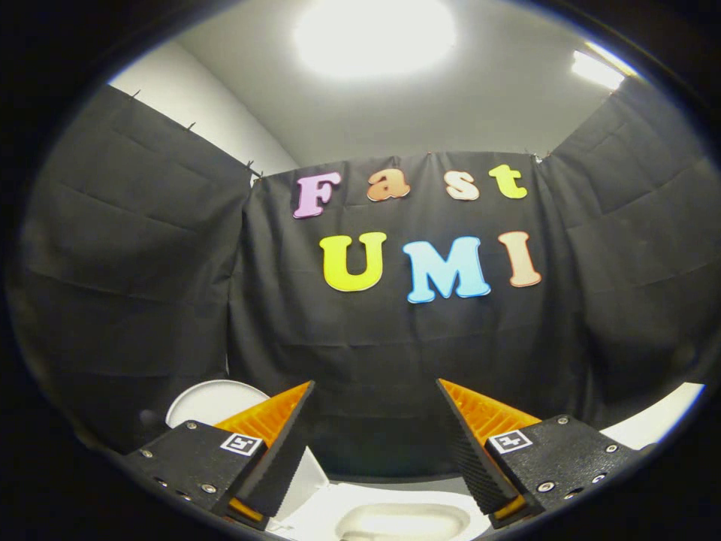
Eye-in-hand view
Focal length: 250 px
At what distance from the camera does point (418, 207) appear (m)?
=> That's 1.17 meters.
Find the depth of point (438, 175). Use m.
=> 1.22 meters, roughly.
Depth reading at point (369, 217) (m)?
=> I'd estimate 1.20 meters.
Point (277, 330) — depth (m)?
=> The camera is 1.06 meters from point (277, 330).
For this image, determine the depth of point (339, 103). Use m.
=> 1.88 meters, roughly.
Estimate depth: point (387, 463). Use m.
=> 0.79 meters from the camera.
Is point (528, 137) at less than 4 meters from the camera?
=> yes
